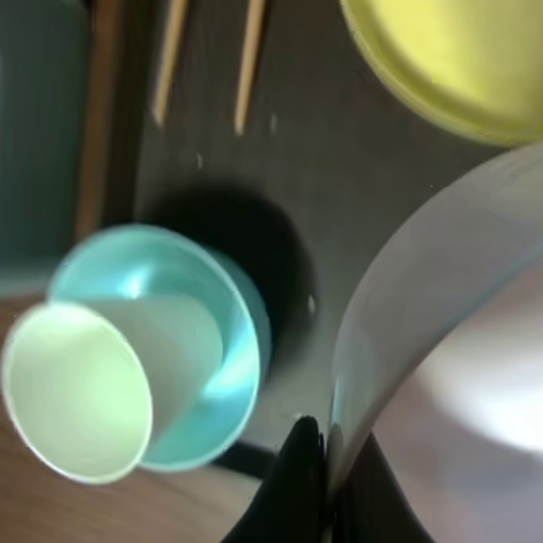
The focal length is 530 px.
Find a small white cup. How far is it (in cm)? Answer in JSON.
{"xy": [109, 363], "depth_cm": 24.4}
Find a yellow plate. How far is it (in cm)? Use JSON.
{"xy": [521, 59], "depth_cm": 23.5}
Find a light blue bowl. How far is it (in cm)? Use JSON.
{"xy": [135, 262], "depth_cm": 28.4}
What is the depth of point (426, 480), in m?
0.122
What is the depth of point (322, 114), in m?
0.264
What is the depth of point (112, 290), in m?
0.293
